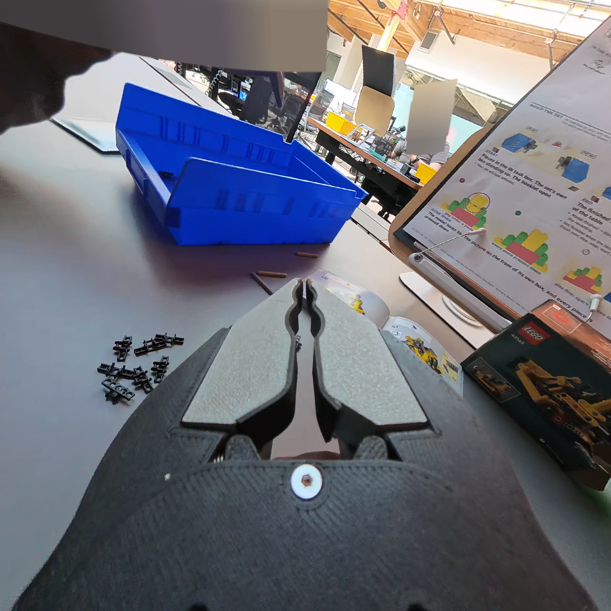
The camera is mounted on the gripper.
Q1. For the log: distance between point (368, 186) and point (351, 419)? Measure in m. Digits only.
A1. 2.421

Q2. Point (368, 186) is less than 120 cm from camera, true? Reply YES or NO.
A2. NO

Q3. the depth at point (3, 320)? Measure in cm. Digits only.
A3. 16.9

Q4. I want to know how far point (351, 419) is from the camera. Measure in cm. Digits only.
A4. 6.7

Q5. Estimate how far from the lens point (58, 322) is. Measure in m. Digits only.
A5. 0.182

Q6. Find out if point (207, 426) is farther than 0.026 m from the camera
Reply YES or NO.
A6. YES

